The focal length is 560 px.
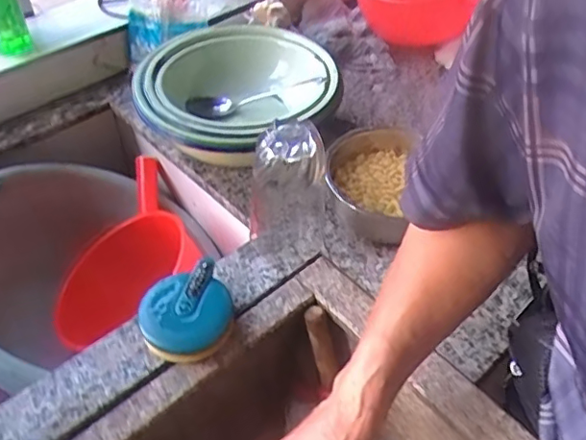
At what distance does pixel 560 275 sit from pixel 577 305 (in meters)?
0.02

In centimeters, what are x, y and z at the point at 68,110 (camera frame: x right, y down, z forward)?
(-30.8, -15.0, 77.2)

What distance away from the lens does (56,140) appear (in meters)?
0.77

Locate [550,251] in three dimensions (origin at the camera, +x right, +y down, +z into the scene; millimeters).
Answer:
(148, 18, 322)

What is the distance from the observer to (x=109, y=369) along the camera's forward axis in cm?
51.3

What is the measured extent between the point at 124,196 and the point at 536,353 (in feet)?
1.98

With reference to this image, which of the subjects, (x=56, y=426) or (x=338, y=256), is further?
(x=338, y=256)

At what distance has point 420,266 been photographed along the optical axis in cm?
42.4

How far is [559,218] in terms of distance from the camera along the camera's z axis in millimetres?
300

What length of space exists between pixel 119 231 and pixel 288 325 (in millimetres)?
314

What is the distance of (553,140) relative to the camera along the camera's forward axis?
0.29 meters

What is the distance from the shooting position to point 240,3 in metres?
0.84

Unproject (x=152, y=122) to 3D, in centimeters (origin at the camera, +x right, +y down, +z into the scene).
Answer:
(-16.3, -11.3, 65.2)

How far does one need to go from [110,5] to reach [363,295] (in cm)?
59.2

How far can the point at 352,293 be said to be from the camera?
0.58m

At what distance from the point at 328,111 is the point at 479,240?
0.31 m

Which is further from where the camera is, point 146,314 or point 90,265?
point 90,265

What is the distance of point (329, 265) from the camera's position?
60.2 cm

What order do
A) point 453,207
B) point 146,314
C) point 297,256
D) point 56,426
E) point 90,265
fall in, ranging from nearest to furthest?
point 453,207, point 56,426, point 146,314, point 297,256, point 90,265

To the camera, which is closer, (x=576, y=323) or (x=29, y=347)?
(x=576, y=323)

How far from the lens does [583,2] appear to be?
0.783 feet

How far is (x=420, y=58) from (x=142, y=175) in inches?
18.28

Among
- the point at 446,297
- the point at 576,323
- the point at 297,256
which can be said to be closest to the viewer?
the point at 576,323
